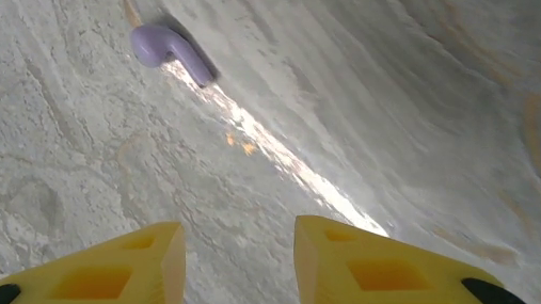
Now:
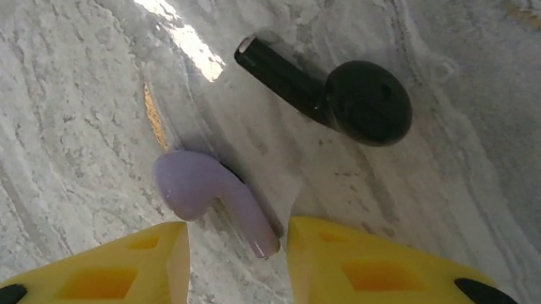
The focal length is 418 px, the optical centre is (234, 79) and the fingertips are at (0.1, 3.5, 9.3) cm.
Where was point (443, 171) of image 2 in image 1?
out of view
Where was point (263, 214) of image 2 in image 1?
[200, 59]
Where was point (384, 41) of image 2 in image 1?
out of view
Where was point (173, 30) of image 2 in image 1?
out of view
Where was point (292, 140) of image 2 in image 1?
[208, 4]
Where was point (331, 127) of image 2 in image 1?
out of view
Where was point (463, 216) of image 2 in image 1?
[309, 25]
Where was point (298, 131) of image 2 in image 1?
out of view
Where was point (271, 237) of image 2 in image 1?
[208, 75]
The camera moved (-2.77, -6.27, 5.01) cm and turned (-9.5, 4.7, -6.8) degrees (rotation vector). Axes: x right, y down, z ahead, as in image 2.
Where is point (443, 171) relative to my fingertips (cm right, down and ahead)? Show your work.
Same point in image 1: out of view, so can't triangulate
Depth by eye ≈ 7.8 cm
Right of the camera = (x − centre x) × depth ÷ focal length = (443 − 234) × 7.8 ÷ 418 = 3.9 cm
Down from the camera = (y − centre y) × depth ÷ focal length = (171 − 79) × 7.8 ÷ 418 = 1.7 cm
From the fingertips = (right, down, depth) − fingertips = (3.9, 1.7, 7.8) − (0.1, 3.5, 9.3) = (3.8, -1.8, -1.5) cm
Between the fingers? no
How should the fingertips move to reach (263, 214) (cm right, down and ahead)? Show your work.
Same point in image 1: (200, 59)
Lens distortion: small
Without the rotation = (200, 59) rotated by (9.5, -4.7, 6.8) degrees = (171, -18)
Shift in y = -18 − 214 = -232 px
Pixels from centre = -18 − 79 = -97 px
Depth = (focal length × move down − pixels from centre × move ahead) ÷ shift = (418 × (-6.27) − (-97) × 5.01) ÷ (-232) = (-2620.86 − (-485.97)) ÷ (-232) = -2134.89 ÷ (-232) = 9.2 cm
Right of the camera = (x − centre x) × depth ÷ focal length = (263 − 234) × 9.2 ÷ 418 = 0.6 cm
Down from the camera = (y − centre y) × depth ÷ focal length = (214 − 79) × 9.2 ÷ 418 = 3.0 cm
From the fingertips = (right, down, depth) − fingertips = (0.6, 3.0, 9.2) − (0.1, 3.5, 9.3) = (0.5, -0.5, -0.1) cm
Between the fingers? yes
